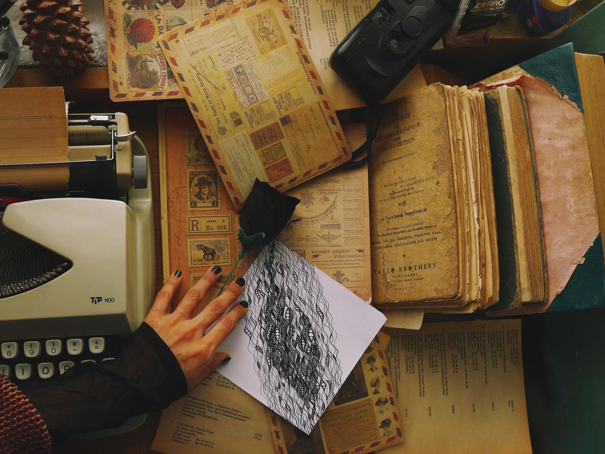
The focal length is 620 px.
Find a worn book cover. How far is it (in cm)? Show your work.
Position in the image: (576, 182)
Edge pixels: (545, 54), (598, 306)
Apparent span = sqrt((598 - 545)**2 + (306 - 54)**2) = 258 px
Physical span ~ 22.8 cm
Depth = focal length * physical span / apparent span = 620 * 22.8 / 258 = 54.8 cm
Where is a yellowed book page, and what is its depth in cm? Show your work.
Position in the image: (412, 201)
Edge pixels: (412, 302), (414, 93)
Apparent span = sqrt((414 - 412)**2 + (302 - 93)**2) = 209 px
Physical span ~ 19.1 cm
Depth = focal length * physical span / apparent span = 620 * 19.1 / 209 = 56.7 cm
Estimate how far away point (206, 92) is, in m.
0.58
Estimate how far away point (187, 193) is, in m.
0.61
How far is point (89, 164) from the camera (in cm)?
49.8
